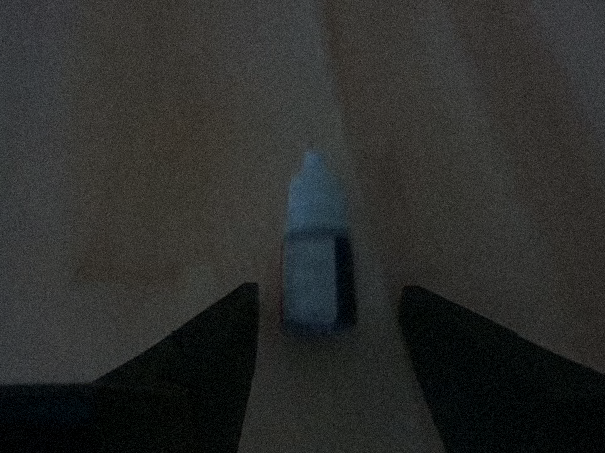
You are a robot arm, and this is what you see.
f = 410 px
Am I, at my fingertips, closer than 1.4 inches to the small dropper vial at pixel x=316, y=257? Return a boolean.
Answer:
True
